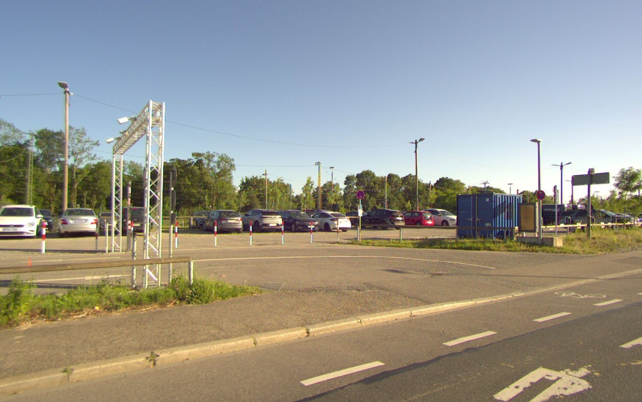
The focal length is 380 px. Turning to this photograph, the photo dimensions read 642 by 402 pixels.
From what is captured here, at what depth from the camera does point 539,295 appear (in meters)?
7.76

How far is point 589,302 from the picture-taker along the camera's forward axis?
697 centimetres

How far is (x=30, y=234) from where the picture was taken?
17.5 metres

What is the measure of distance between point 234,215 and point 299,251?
10.9 metres

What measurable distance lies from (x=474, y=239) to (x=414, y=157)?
73.4 feet

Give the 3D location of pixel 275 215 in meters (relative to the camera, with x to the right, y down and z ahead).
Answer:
(-3.04, 0.94, 24.67)

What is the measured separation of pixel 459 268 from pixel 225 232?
14086 mm

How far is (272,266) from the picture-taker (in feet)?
33.2

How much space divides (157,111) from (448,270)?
827cm

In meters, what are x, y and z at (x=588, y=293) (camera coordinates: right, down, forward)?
(5.51, 1.83, 7.87)

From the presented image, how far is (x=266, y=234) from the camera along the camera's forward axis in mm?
20512

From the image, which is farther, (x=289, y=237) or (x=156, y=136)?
(x=289, y=237)

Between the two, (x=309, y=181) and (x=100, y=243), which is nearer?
(x=100, y=243)

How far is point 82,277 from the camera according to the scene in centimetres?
791

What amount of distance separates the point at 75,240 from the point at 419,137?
30.8 meters

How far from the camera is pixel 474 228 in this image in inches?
767

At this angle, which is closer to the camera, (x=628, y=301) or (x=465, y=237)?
(x=628, y=301)

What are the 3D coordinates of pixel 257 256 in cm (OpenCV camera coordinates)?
(-202, 168, 1182)

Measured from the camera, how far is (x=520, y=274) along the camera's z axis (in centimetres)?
1018

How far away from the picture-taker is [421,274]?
1004cm

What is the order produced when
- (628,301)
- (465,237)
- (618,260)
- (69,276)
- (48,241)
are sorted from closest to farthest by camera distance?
(628,301) < (69,276) < (618,260) < (48,241) < (465,237)

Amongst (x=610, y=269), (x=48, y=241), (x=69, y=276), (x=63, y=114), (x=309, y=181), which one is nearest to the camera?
(x=69, y=276)

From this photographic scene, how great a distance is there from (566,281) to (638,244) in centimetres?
1235
